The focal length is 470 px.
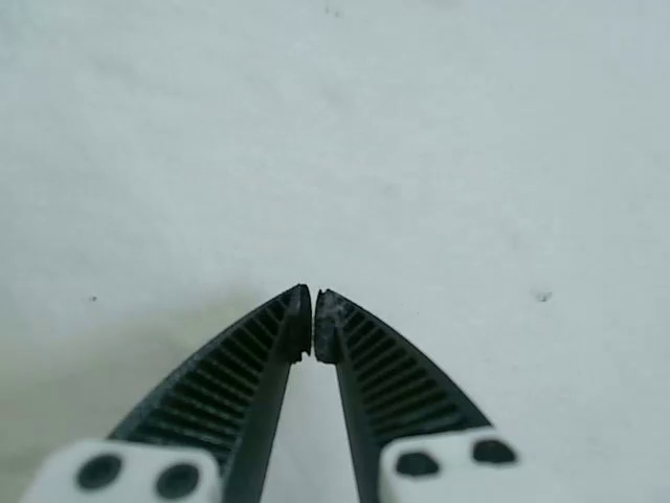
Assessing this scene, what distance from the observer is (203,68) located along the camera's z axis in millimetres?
149

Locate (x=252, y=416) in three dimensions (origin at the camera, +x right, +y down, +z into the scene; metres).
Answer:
(-0.015, 0.033, 0.092)

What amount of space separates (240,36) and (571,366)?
0.524 feet

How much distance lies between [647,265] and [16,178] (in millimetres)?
216

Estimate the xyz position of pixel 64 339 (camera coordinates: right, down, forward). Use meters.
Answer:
(-0.075, 0.027, 0.135)

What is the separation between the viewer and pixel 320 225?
153 millimetres

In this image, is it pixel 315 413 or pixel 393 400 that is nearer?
pixel 393 400

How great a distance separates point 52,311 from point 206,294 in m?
0.042

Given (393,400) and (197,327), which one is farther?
(197,327)

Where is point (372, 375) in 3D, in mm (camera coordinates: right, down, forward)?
(9, 27, 99)

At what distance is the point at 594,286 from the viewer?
175 millimetres

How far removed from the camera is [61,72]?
0.461ft

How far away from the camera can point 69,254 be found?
5.40 inches

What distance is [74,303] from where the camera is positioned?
0.136m

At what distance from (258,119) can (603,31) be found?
0.140m

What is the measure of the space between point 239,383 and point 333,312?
0.102ft

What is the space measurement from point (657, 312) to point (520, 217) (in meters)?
0.068

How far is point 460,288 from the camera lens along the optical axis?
16.3 centimetres

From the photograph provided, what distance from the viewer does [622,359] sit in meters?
0.176

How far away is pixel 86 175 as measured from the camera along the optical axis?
5.50 inches
